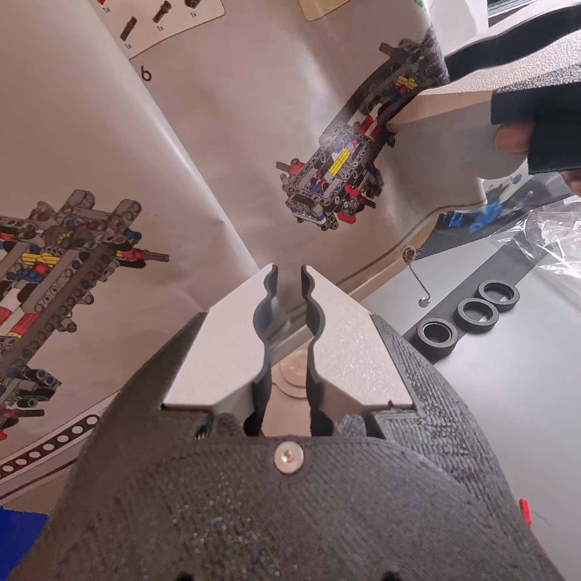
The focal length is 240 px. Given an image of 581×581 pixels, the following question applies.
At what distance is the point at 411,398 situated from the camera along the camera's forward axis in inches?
2.58

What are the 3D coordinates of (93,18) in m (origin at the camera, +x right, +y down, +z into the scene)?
(-0.074, -0.103, 0.092)

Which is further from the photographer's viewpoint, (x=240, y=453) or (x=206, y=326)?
(x=206, y=326)

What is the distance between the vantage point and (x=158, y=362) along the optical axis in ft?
0.245

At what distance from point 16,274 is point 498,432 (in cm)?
37.0

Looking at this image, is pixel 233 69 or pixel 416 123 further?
pixel 416 123

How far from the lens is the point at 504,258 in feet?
1.159

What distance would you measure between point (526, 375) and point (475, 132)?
259 mm

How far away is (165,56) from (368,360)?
15.4 cm

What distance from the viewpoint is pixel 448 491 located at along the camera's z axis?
46mm

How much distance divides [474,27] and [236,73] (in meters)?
0.195

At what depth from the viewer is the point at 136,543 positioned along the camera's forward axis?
0.040 meters

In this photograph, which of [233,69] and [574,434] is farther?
[574,434]

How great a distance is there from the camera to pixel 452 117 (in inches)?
5.06

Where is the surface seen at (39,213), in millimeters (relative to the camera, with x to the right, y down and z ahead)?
(-105, -32, 102)

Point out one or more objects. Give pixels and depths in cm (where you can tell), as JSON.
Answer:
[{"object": "open instruction booklet", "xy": [195, 132], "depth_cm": 11.9}, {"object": "grey table", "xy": [503, 408], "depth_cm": 24.3}, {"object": "small metal spring hook", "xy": [415, 276], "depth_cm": 36.6}, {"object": "clear plastic bag", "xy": [553, 235]}]

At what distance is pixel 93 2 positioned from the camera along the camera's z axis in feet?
0.325

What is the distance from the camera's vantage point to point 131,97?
0.327 ft
